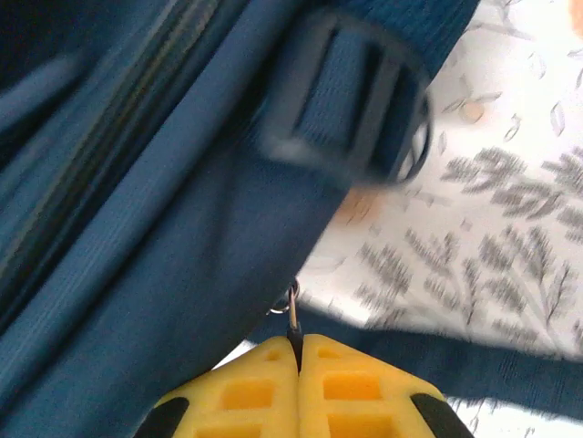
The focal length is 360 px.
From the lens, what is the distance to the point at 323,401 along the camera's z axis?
6.1 cm

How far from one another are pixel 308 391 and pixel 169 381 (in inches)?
1.05

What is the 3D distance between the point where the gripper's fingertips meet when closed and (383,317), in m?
0.065

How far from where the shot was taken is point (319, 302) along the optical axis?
5.92 inches

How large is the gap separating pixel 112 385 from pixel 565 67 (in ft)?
0.639

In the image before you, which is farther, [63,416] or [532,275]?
[532,275]

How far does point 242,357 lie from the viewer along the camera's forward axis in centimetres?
7.9

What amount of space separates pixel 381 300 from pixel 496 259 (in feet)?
0.164

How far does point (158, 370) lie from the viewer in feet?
0.212

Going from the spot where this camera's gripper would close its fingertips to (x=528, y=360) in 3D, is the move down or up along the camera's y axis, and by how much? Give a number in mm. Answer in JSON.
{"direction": "down", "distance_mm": 21}

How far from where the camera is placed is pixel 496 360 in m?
0.141

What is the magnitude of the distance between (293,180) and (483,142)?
0.114m

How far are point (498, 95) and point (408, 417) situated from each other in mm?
145

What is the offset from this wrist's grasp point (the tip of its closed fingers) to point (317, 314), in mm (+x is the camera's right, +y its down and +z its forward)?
(9, 5, 57)

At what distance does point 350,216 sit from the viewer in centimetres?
15.3

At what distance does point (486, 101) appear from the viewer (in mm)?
151

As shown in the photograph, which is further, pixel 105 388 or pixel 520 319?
pixel 520 319

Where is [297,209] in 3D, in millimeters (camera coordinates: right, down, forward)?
(1, -2, 74)

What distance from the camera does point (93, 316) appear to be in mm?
60

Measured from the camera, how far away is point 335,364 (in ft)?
0.244

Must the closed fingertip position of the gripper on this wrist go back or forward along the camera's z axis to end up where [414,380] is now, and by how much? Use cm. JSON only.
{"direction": "back", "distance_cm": 2.5}

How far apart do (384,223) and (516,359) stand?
7.5 centimetres

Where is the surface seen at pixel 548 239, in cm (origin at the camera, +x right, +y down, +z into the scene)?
(10.4, 0.9, 14.4)

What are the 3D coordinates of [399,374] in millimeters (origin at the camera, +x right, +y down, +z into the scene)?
(21, 31, 70)

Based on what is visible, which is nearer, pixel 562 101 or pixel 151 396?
pixel 151 396
